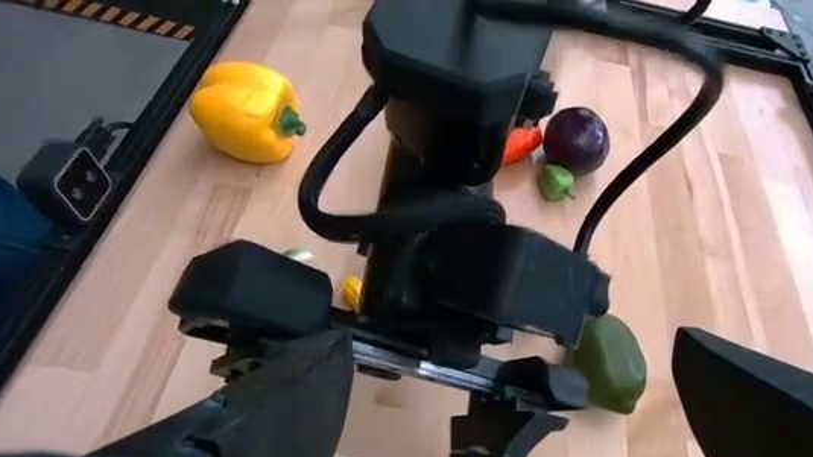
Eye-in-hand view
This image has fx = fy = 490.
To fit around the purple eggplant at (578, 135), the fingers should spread 65 millimeters.
